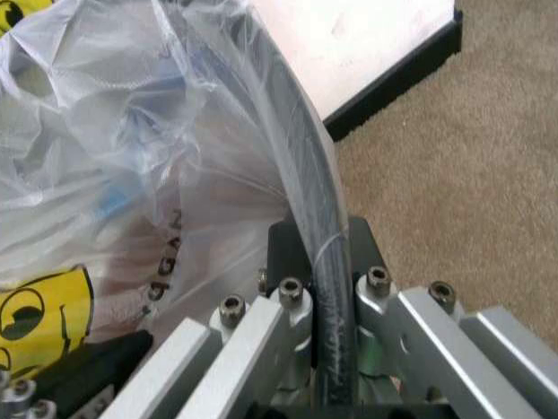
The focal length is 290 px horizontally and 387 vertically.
In camera coordinates, pixel <491, 60> has a depth of 45.5 cm.
The camera's distance to pixel <550, 119> comes out to 38.5 cm.
Pixel <447, 101> is farther from the camera than pixel <536, 166> by 8.9 cm.
Ranking pixel <403, 138> and pixel <510, 205> by depth, the farther comes out as pixel <403, 138>.
The range from the camera to pixel <368, 60> is 45.1 cm.
The Euclidean distance from pixel <368, 60> to pixel <536, 166> measures 24.8 cm.
